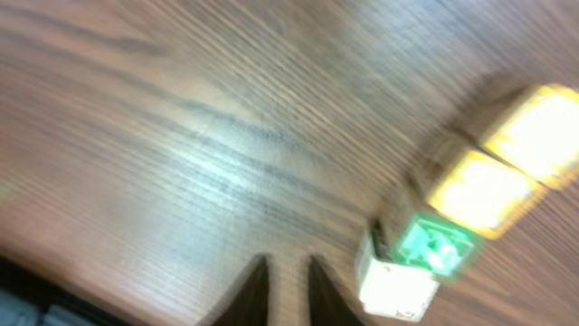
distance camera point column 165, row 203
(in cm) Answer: 17.6 centimetres
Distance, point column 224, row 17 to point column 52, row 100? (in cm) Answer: 10.6 centimetres
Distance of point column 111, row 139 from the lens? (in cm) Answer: 16.1 centimetres
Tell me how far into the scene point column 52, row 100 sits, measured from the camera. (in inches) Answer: 6.1 inches
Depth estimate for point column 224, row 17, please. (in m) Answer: 0.127 metres
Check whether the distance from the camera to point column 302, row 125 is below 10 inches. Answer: Yes
